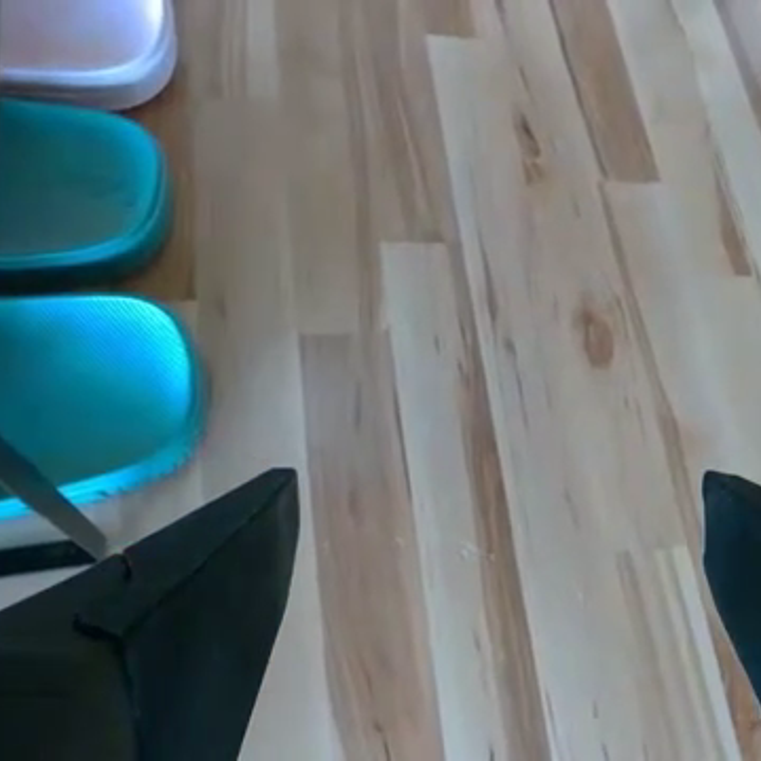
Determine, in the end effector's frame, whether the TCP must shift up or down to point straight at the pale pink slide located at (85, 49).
Move up.
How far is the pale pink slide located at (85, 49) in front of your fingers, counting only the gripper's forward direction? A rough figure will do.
10 inches ahead.
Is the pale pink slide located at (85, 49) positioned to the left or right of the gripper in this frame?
The pale pink slide located at (85, 49)? left.
